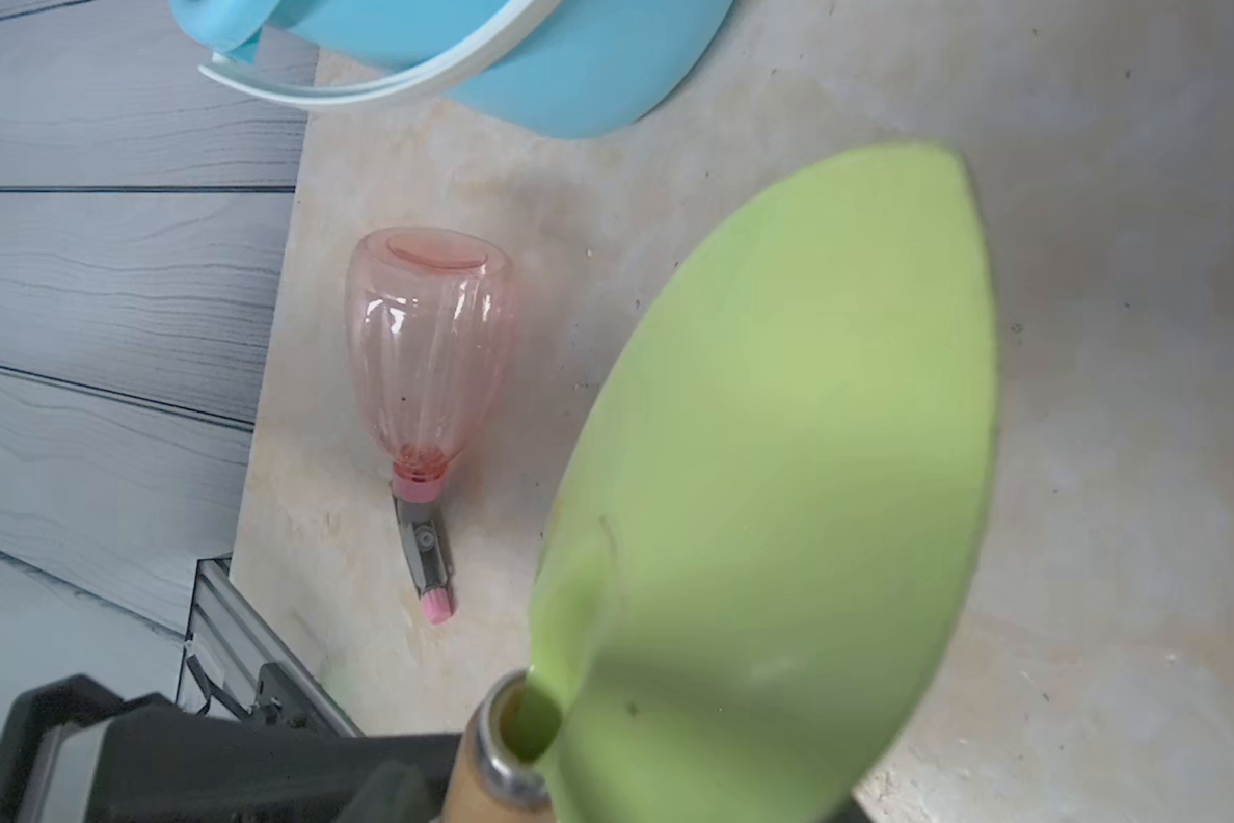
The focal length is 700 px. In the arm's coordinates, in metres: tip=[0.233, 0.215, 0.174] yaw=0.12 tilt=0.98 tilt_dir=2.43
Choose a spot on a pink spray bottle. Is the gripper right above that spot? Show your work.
Pink spray bottle: at (431, 350)
Where the gripper would land: (993, 647)
Error right in the picture ≈ -0.212 m
Error up in the picture ≈ 0.106 m
Picture right, in the arm's axes = (cos(yaw), sin(yaw)) = (cos(0.12), sin(0.12)) = (0.993, 0.120)
Picture up, in the arm's axes = (-sin(yaw), cos(yaw)) = (-0.120, 0.993)
Move = error right × picture right + error up × picture up = -0.212 × (0.993, 0.120) + 0.106 × (-0.120, 0.993) = (-0.223, 0.080) m
Target = tip + move = (0.233, 0.215) + (-0.223, 0.080) = (0.010, 0.295) m
Distance to move = √((-0.223)² + 0.080²) = 0.237 m
Lined up (within 0.02 m)? 0.237 ≥ 0.02, so no
